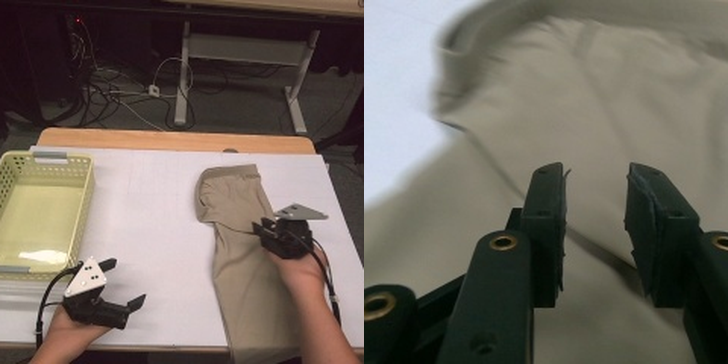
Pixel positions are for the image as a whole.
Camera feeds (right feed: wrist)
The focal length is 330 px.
greater camera distance (point (469, 141), point (722, 72)):
point (722, 72)
the trousers located at (613, 91) z-depth (centimeters):
21.1
range to point (601, 248) (centimeters):
15.0
measured distance the trousers located at (613, 91) to point (601, 248) (centimeters):
11.0
which nearer point (724, 313) or point (570, 233):
point (724, 313)
closer to viewer point (606, 187) vs point (542, 187):
point (542, 187)
